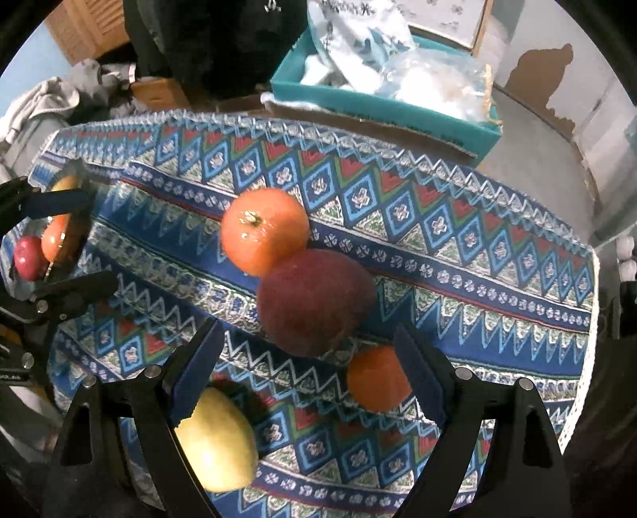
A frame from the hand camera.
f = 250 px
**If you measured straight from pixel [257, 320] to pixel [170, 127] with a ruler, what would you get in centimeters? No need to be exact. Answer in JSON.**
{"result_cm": 24}

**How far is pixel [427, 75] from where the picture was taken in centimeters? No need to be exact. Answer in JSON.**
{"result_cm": 26}

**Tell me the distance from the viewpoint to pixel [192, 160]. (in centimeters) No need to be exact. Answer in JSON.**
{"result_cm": 22}

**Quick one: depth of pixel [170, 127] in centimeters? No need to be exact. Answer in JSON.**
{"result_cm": 23}

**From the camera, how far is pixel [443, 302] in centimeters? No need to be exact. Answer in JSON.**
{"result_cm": 18}

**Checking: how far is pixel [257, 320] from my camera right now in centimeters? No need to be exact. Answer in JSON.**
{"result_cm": 19}

